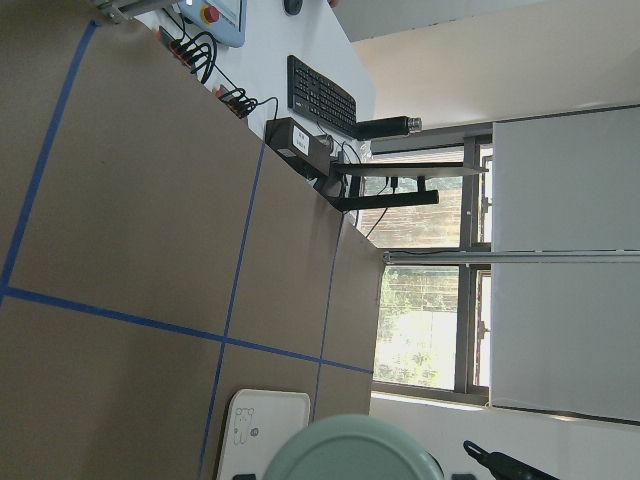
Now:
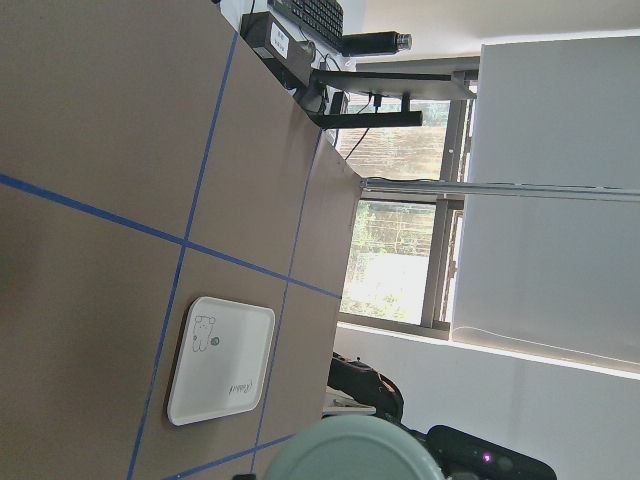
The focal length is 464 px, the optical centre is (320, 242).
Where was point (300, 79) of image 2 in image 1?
[321, 170]
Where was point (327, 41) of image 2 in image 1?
[343, 130]
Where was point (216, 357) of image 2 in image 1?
[256, 448]
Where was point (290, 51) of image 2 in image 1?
[311, 147]
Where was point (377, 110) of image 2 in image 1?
[394, 191]
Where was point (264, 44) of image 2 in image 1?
[287, 146]
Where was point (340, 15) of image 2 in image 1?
[353, 106]
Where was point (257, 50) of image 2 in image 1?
[281, 151]
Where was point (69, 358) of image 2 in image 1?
[124, 464]
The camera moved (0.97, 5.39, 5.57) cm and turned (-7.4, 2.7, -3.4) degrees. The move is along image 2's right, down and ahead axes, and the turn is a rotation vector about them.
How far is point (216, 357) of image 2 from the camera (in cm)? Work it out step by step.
Match in image 1: (256, 448)
Lens distortion: small
With the camera's turn undone = (256, 448) rotated by (7.4, -2.7, 3.4) degrees = (227, 377)
Disparity in y = 377 - 357 = 20 px
Pixels from centre = 377 - 242 = 135 px
Depth = (focal length * move down - pixels from centre * move ahead) / disparity = (464 * 5.39 - 135 * 5.57) / 20 = (2500.96 - 751.95) / 20 = 1749.01 / 20 = 87.5 cm
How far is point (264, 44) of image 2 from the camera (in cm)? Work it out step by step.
Match in image 1: (287, 146)
Lens distortion: small
With the camera's turn undone = (287, 146) rotated by (7.4, -2.7, 3.4) degrees = (271, 78)
Disparity in y = 78 - 44 = 34 px
Pixels from centre = 78 - 242 = -164 px
Depth = (focal length * move down - pixels from centre * move ahead) / disparity = (464 * 5.39 - (-164) * 5.57) / 34 = (2500.96 - (-913.48)) / 34 = 3414.44 / 34 = 100.4 cm
